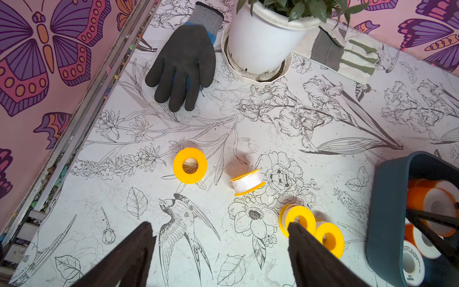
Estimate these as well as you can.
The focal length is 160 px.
As seen in the photo, from the gripper the roll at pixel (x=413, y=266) is off to the right.
The gripper lines up with the glove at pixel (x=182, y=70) by moving to the left.
The vertical direction in the picture that takes the glove to the roll is down.
